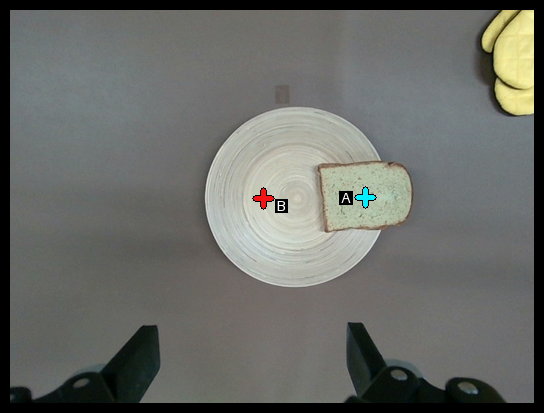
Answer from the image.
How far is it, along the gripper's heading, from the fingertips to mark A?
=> 0.351 m
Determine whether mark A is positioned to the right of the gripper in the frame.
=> Yes
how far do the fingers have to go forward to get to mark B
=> 0.393 m
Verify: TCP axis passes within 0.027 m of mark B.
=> No
